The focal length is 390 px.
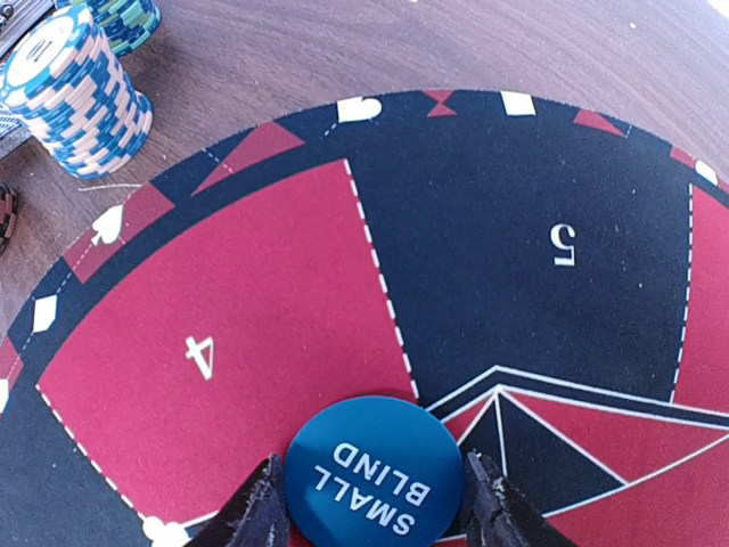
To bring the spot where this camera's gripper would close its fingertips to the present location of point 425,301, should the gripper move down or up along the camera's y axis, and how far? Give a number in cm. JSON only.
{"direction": "up", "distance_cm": 4.6}

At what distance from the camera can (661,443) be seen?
95mm

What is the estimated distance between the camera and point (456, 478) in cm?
9.0

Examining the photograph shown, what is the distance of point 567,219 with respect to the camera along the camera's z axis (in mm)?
114

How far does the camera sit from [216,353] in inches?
4.03

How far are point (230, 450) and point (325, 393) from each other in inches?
1.28

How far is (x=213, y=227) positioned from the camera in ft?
0.367

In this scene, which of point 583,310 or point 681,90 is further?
point 681,90

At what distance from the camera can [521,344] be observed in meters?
0.104

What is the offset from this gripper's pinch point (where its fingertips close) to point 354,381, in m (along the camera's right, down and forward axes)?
(-0.006, -0.025, 0.009)

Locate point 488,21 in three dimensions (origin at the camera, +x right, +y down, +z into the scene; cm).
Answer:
(5.2, -10.9, 14.0)

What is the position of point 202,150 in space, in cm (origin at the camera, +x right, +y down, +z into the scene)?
(-5.7, -4.1, 11.9)

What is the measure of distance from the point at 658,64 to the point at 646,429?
0.173 meters

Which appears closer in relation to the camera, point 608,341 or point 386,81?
point 608,341

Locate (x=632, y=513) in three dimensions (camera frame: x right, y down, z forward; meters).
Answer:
(0.087, 0.080, 0.089)

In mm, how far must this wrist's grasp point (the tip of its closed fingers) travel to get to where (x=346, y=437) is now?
14

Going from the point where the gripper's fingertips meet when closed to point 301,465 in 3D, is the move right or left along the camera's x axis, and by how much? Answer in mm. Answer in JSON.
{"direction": "left", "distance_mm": 20}

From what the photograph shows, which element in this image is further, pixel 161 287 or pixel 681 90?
pixel 681 90

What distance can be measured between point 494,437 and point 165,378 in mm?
96

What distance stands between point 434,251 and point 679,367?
0.097m

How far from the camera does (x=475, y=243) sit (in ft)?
0.365

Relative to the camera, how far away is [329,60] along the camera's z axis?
0.132 m

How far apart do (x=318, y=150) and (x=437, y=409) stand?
0.085 metres

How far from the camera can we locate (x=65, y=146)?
0.096 meters

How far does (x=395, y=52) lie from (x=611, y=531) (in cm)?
18.7
